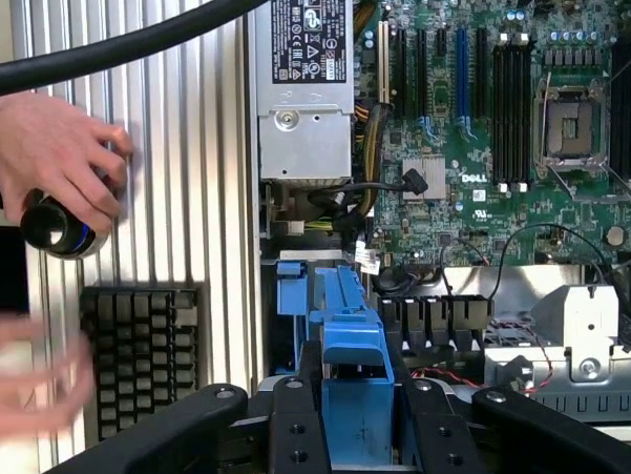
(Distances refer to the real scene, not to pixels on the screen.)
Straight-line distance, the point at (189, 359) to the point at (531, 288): 0.38m.
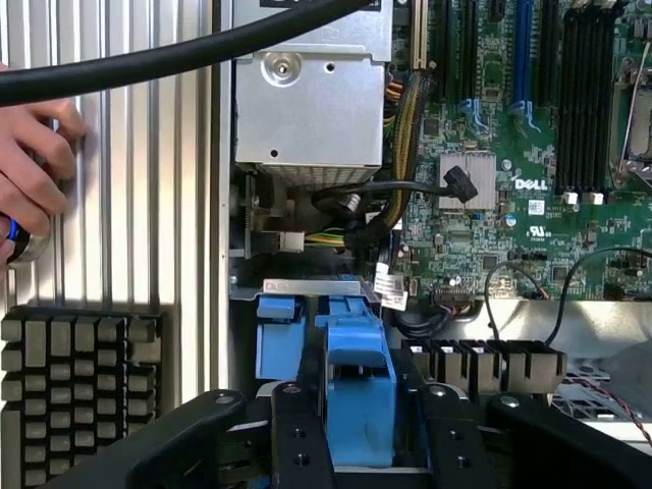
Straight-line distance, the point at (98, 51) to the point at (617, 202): 0.45m.
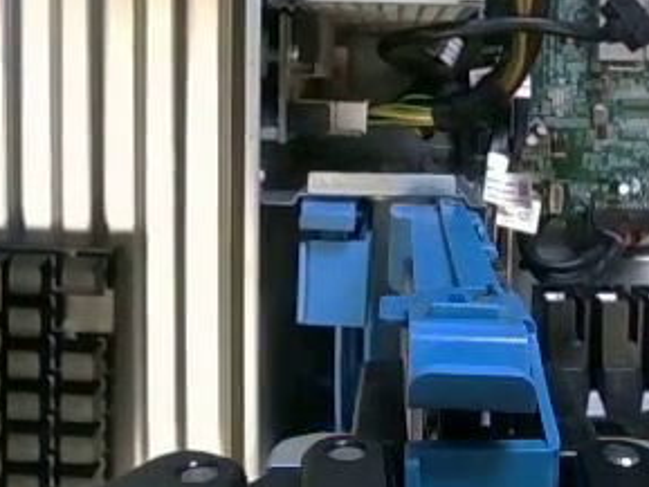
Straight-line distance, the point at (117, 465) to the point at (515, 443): 0.36m.
